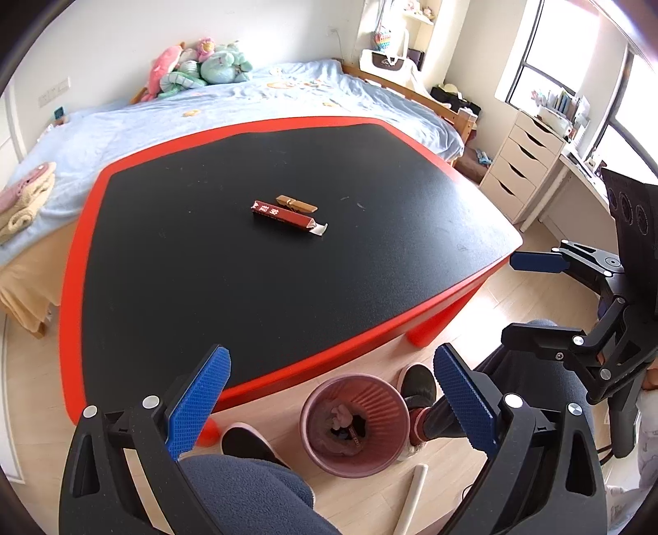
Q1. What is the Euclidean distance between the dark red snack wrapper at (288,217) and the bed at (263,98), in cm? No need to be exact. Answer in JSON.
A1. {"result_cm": 83}

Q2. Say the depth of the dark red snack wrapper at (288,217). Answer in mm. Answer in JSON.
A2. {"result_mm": 284}

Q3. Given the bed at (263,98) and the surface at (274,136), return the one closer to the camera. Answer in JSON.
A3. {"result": "surface at (274,136)"}

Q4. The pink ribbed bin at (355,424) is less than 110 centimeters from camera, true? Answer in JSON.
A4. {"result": true}

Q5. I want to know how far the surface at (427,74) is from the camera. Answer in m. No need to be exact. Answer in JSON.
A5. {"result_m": 1.45}

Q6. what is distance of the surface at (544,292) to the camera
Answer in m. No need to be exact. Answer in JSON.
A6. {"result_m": 1.02}

